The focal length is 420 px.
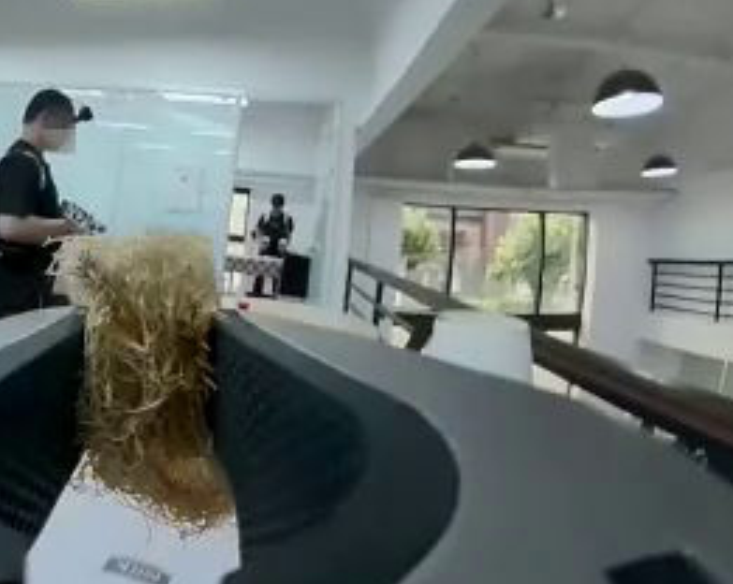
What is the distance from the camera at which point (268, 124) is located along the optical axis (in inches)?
144.20

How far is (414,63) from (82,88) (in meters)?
3.095

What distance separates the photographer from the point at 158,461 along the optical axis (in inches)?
3.99

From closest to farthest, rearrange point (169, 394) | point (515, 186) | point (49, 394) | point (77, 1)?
point (49, 394) → point (169, 394) → point (77, 1) → point (515, 186)

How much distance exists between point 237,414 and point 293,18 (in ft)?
13.379

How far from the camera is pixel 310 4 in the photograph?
131.58 inches

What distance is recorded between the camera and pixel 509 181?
6.148 metres

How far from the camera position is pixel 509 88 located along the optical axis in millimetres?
5472

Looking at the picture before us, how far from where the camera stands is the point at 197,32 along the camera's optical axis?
3201mm

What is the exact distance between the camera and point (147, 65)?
3.170 m

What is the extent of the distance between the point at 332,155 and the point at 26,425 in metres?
3.761

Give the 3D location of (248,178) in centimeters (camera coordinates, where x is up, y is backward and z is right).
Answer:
(101.9, -385.1, -104.7)

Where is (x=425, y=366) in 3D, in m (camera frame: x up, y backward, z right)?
(-0.013, -0.083, 0.010)

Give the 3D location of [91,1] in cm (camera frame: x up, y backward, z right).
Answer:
(276.8, -288.2, -253.4)

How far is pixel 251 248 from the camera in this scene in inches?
158.14

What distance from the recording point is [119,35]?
9.969 ft

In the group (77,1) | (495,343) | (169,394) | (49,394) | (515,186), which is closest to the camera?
(49,394)

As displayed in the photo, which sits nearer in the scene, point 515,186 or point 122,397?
point 122,397

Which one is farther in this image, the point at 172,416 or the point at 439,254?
the point at 439,254

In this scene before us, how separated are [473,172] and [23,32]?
5.968 metres

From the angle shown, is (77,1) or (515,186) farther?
(515,186)

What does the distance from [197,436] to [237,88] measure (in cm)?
385.2

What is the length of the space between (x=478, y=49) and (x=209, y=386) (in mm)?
5197
